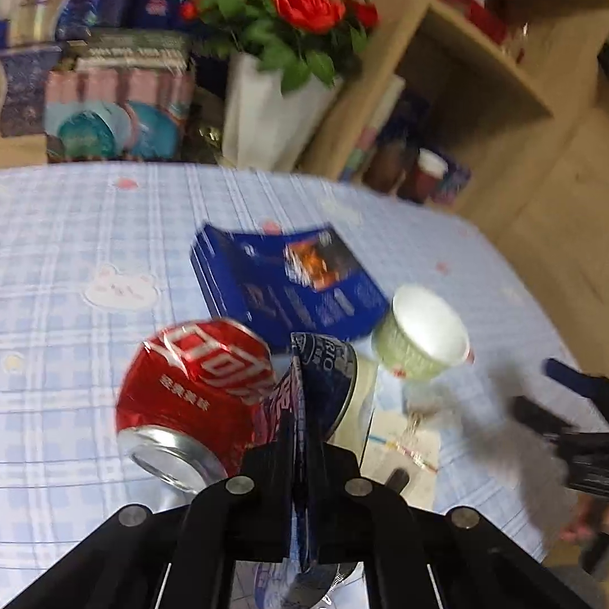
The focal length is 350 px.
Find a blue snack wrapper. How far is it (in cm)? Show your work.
Location: (278, 283)
Edges: (202, 288), (379, 289)
Size in the image = √((379 - 202)² + (289 - 288)²) = 177 px
Physical size ≈ 15.8 cm
Depth = focal length · physical size / size in the image = 350 · 15.8 / 177 = 31.2 cm
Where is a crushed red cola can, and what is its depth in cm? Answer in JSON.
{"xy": [193, 383], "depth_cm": 18.9}
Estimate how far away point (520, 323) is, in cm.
49.2
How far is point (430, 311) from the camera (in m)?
0.32
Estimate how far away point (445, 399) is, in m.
0.32
